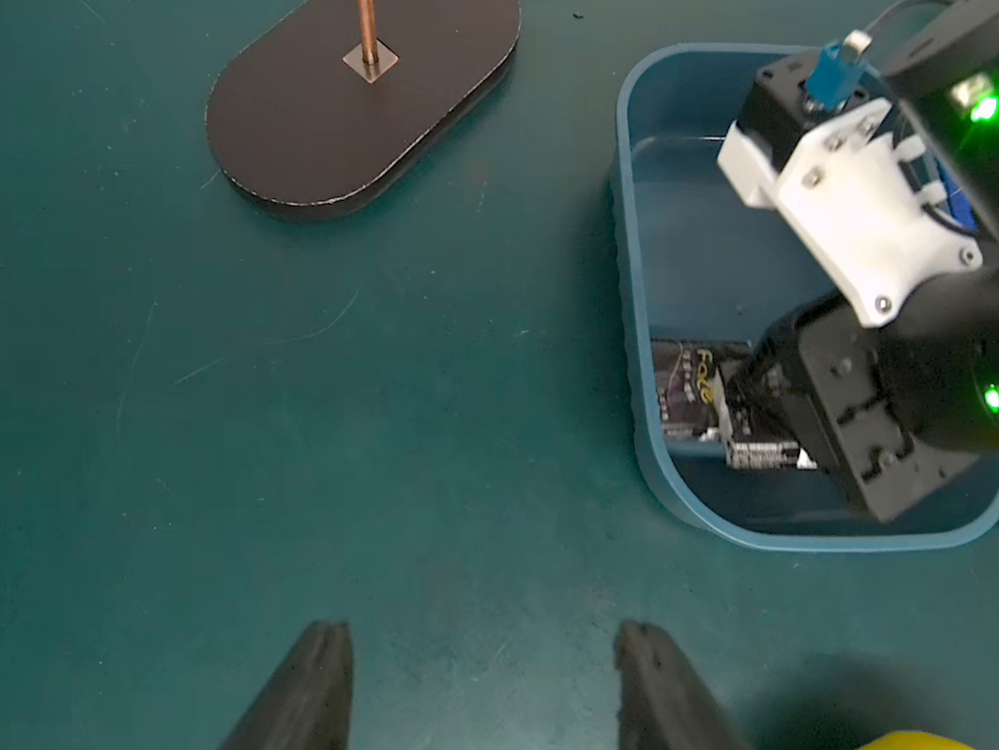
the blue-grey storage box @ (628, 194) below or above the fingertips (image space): Above.
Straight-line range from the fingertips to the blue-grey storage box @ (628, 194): 24.2 centimeters.
